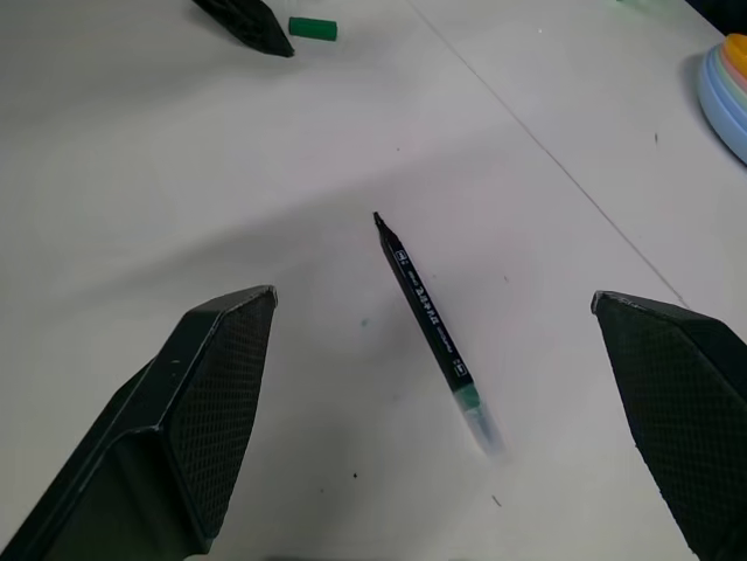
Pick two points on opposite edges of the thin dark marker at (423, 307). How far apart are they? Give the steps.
Physical size ≈ 13.9 cm
Opposite edges: (378, 213), (493, 449)
Size in the image = √((493 − 378)² + (449 − 213)²) = 263 px
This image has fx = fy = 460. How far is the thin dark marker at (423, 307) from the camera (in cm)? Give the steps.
Distance from the camera = focal length × physical size ÷ size in the image = 460 × 13.9 ÷ 263 = 24.3 cm
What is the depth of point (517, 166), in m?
0.335
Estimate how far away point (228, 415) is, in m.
0.075
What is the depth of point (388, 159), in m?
0.294
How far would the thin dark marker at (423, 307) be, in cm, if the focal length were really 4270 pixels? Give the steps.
Distance from the camera = focal length × physical size ÷ size in the image = 4270 × 13.9 ÷ 263 = 225.7 cm
